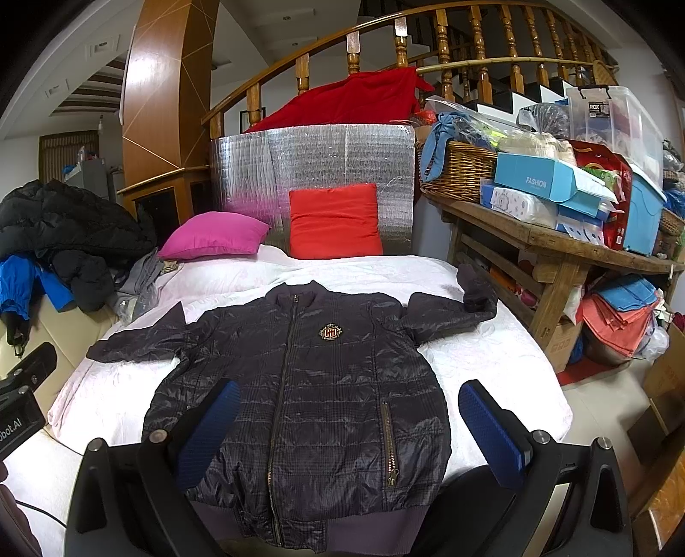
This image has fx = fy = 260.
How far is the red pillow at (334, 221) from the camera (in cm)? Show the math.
Physical size ≈ 38.4 cm
Endpoints: (291, 224), (377, 219)
Apparent size = √((377 - 291)² + (224 - 219)²) = 86 px
Distance from the camera = focal length · physical size / apparent size = 260 · 38.4 / 86 = 116.1 cm
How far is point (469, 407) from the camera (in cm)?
9.9
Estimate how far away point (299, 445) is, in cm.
32.7
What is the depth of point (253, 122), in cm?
102.7
